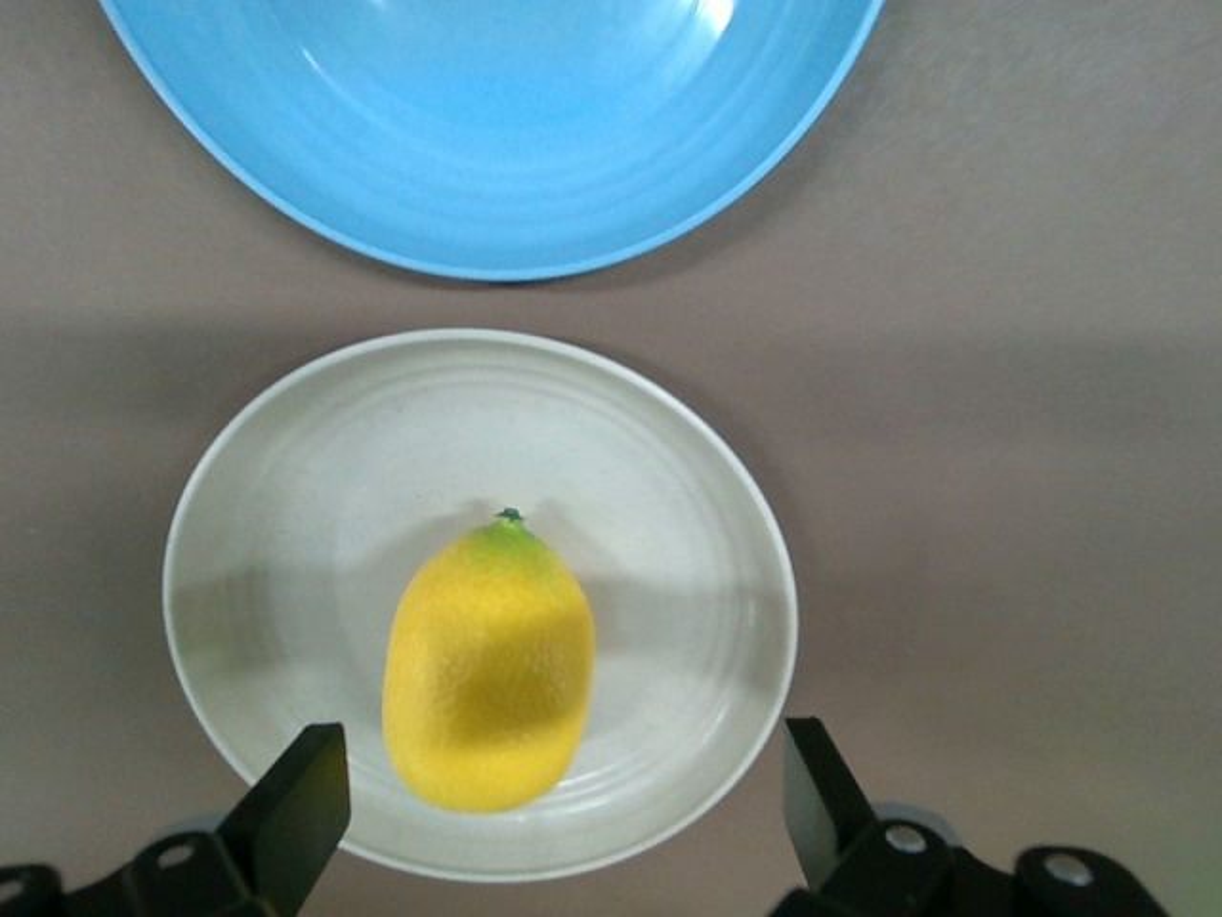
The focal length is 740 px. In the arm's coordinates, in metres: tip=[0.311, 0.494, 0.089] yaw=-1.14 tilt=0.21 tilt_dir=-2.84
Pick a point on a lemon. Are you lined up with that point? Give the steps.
Lemon: pixel (489, 658)
Spot straight below the gripper: (579, 629)
Error right in the image: about -0.022 m
Error up in the image: about 0.002 m
Image right, in the arm's axes = (cos(yaw), sin(yaw)) = (cos(-1.14), sin(-1.14)) = (0.418, -0.909)
Image up, in the arm's axes = (-sin(yaw), cos(yaw)) = (0.909, 0.418)
Move = error right * image right + error up * image up = -0.022 * (0.418, -0.909) + 0.002 * (0.909, 0.418) = (-0.007, 0.021) m
Target = tip + move = (0.311, 0.494) + (-0.007, 0.021) = (0.304, 0.515) m
Distance to move = sqrt((-0.007)^2 + 0.021^2) = 0.022 m
Lined up (within 0.02 m)? 0.022 >= 0.02, so no
